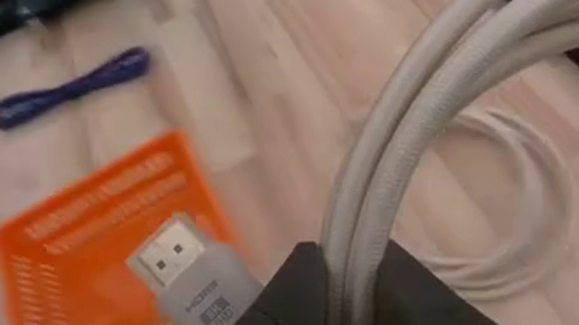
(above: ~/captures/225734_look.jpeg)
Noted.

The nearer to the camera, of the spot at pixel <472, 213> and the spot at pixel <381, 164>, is the spot at pixel <381, 164>.
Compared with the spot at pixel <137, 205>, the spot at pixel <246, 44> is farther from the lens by 90 millimeters.
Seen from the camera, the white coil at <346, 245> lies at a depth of 96 millimeters.
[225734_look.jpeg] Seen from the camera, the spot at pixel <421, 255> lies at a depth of 341 millimeters.
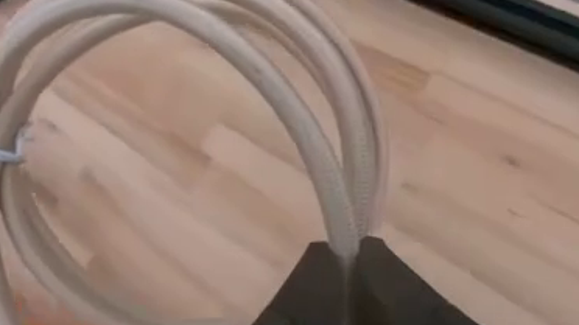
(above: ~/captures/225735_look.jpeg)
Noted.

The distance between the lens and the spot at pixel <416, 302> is 75 millimeters.
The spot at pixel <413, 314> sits 71 millimeters from the camera.
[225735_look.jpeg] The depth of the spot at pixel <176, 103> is 353 millimeters.
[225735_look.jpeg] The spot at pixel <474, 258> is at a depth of 270 millimeters.
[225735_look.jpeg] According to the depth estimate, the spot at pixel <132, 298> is 315 millimeters from the camera.
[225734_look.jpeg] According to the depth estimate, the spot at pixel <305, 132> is 416 millimeters from the camera.
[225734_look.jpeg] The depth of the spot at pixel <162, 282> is 112 millimeters.
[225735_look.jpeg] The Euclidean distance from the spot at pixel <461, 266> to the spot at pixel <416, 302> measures 211 millimeters.
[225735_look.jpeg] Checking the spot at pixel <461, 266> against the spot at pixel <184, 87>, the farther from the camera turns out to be the spot at pixel <184, 87>.
